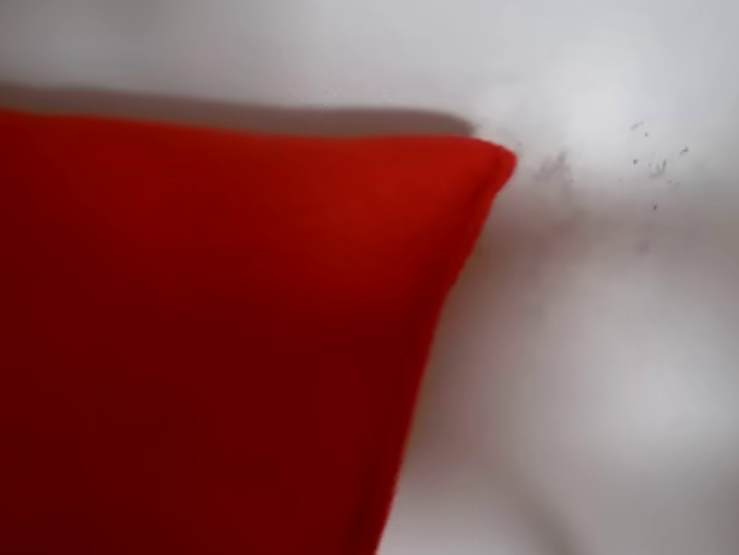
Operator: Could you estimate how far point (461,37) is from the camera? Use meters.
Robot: 0.104
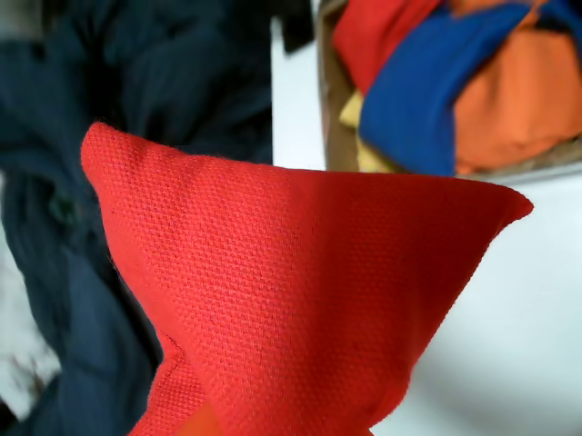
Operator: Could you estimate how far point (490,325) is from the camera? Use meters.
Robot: 0.261
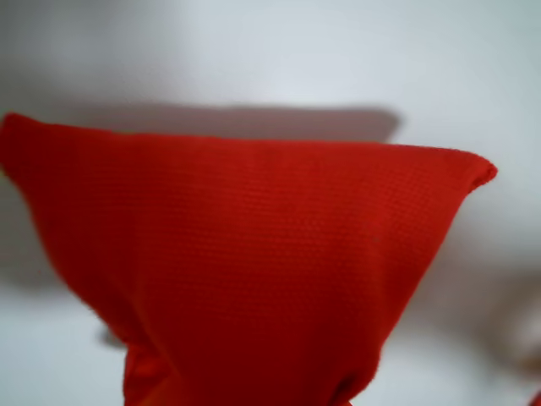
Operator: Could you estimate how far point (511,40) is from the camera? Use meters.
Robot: 0.114
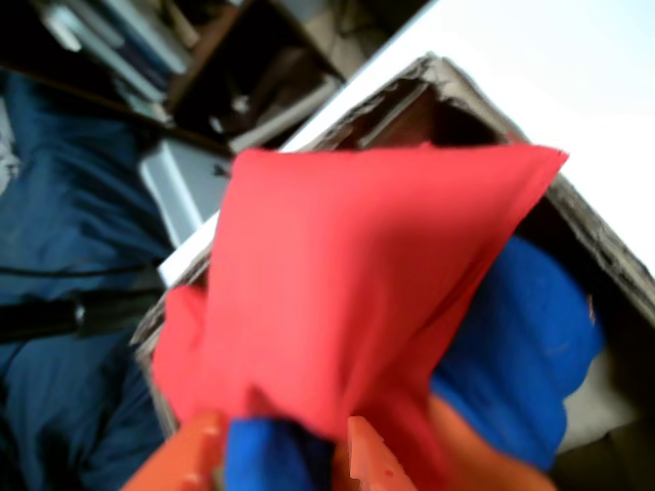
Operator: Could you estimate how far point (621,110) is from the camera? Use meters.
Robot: 0.154
